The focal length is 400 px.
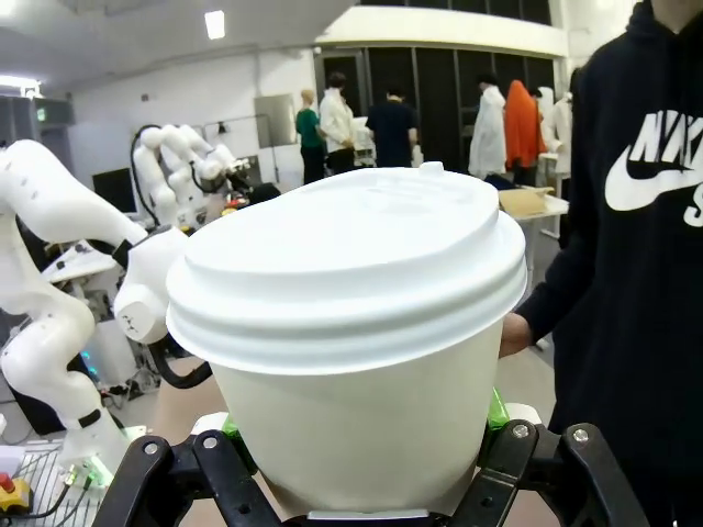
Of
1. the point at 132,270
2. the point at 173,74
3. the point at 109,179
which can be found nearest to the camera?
the point at 132,270

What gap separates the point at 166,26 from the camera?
11.015 feet

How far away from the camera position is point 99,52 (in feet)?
11.26

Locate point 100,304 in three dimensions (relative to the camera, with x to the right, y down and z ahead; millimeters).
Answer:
(-1536, 203, 2106)

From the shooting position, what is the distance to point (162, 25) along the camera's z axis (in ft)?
10.74

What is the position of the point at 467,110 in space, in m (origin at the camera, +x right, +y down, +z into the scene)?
(2.022, -2.824, 6.433)

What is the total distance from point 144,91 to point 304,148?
300.0cm

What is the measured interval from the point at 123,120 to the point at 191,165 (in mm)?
4252

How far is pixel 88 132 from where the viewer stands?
16.436 ft

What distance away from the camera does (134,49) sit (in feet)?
12.73

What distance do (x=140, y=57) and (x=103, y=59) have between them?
0.61 metres

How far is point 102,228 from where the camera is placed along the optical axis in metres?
0.56

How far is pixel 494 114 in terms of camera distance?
331.6 cm

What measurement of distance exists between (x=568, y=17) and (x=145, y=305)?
8.96m

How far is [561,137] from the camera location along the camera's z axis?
8.956 ft

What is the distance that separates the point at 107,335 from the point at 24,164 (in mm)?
1902

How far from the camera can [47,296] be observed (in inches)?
23.97

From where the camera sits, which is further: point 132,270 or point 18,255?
point 18,255

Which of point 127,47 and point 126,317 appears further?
point 127,47

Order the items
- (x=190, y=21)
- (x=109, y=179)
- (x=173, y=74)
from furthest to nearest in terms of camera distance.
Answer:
(x=173, y=74), (x=190, y=21), (x=109, y=179)

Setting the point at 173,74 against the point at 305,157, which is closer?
the point at 305,157

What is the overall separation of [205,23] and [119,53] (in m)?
1.25

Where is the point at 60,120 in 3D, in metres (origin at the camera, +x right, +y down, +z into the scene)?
(-4.308, -2.240, 4.492)
